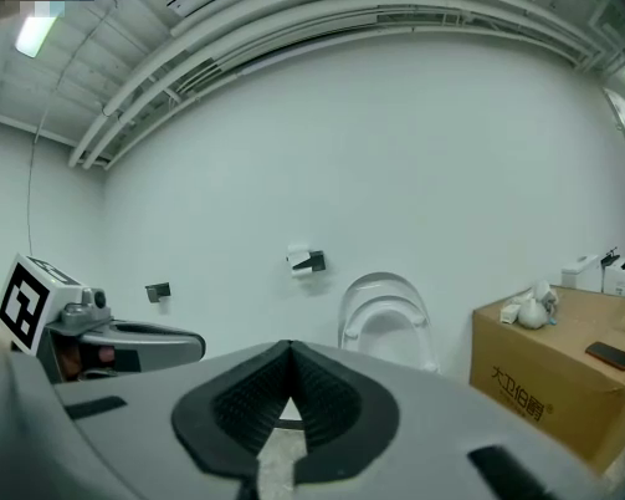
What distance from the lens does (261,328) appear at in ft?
3.31

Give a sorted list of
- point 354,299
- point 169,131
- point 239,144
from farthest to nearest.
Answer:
point 169,131
point 239,144
point 354,299

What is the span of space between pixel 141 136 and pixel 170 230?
1164 millimetres

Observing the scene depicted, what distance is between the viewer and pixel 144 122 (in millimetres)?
1292

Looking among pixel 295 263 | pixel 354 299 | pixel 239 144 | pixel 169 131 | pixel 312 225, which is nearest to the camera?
pixel 354 299

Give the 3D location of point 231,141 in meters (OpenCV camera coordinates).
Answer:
(-0.534, -0.744, 1.090)

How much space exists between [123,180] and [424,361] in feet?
9.05

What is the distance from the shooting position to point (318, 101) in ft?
3.27

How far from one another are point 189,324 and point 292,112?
1588 millimetres

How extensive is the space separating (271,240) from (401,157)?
33.16 inches

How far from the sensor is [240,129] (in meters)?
1.08

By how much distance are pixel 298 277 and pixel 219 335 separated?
0.69 meters

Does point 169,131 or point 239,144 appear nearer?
point 239,144

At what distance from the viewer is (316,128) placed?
3.259ft

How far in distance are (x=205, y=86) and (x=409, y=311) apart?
1999mm

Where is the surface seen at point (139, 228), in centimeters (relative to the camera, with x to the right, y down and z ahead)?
(-149.5, -19.1, 123.3)

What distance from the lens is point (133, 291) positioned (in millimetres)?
1232

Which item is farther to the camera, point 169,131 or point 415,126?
point 169,131

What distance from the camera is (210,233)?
3.570ft

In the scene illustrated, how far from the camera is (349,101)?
0.96 meters

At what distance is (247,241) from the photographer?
1.04 meters

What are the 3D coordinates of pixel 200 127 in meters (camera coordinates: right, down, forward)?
(-0.851, -0.967, 1.150)

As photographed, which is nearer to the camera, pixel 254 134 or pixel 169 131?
pixel 254 134
